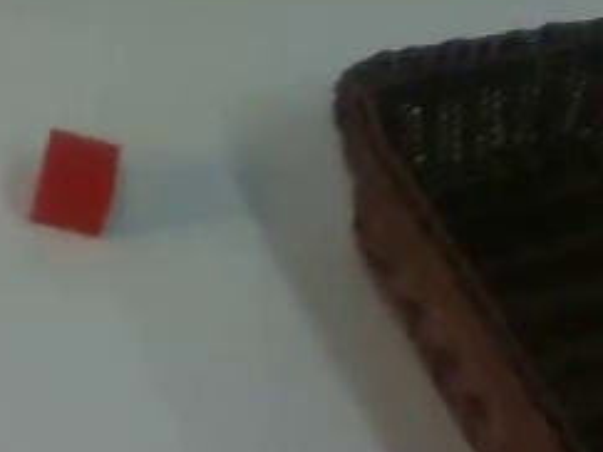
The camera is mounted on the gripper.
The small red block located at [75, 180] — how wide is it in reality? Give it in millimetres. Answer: That'd be about 29mm.
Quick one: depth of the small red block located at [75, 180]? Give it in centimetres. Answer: It's about 58.3cm away.
